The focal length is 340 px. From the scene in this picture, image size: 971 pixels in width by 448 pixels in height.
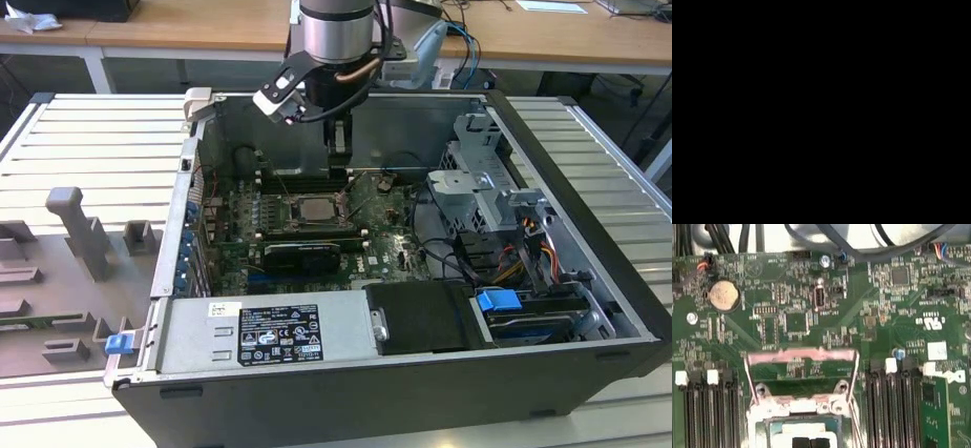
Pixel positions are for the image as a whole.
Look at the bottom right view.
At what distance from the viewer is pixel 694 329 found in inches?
8.98

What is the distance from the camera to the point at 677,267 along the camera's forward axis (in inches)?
8.95

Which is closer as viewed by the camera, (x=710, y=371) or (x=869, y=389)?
(x=710, y=371)

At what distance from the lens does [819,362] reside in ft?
0.769

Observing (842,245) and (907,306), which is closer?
(842,245)

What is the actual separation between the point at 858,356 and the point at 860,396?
0.090ft

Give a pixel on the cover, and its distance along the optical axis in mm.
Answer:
[803,353], 233 mm

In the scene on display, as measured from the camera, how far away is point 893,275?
24.0 centimetres

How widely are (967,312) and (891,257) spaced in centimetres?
6.5

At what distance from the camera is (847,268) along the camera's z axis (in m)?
0.238

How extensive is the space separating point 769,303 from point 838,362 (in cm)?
6.2

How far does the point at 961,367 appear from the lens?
0.795 feet

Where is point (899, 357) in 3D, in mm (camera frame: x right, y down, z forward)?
(51, 14, 230)

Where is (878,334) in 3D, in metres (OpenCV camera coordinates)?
(0.039, -0.001, 0.238)

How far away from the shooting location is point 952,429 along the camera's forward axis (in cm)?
24.1

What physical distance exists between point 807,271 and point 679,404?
127mm

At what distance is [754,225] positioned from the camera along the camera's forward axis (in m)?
0.248

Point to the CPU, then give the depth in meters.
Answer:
(785, 435), 0.225 meters
